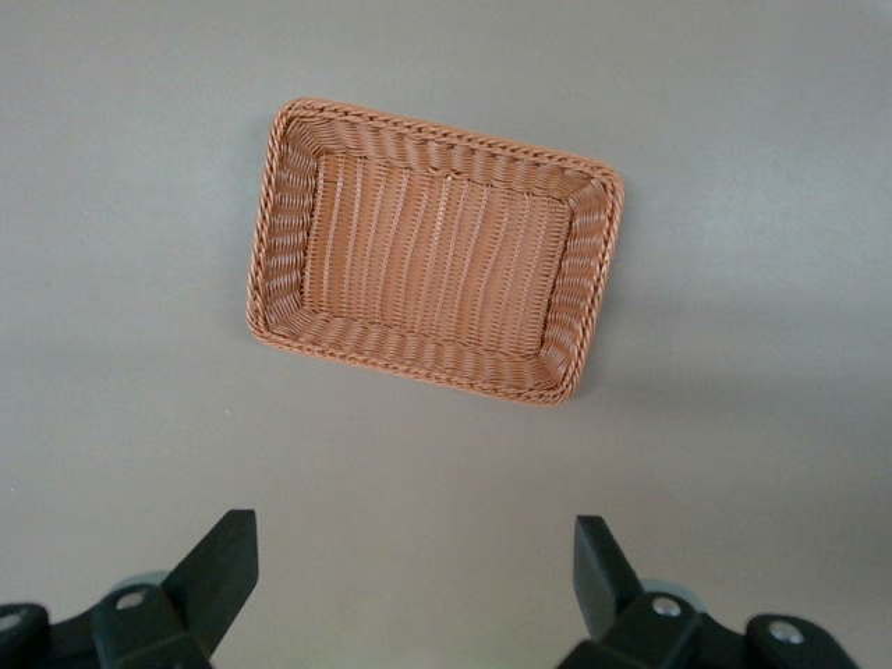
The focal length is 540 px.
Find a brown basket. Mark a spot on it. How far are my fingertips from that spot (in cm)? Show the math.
Where the fingertips would meet: pixel (416, 544), depth: about 16.4 cm
Brown basket: pixel (280, 251), depth: about 55.9 cm
Forward = object depth - fingertip depth = 55.9 - 16.4 = 39.5 cm
Right of the fingertips: about -16.5 cm
Down from the fingertips: about -15.4 cm
Straight-line distance = sqrt(forward^2 + right^2 + down^2) = sqrt(39.5^2 + (-16.5)^2 + (-15.4)^2) = 45.5 cm
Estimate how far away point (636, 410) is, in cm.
61.1
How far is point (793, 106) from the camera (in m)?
0.549
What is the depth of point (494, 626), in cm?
66.6
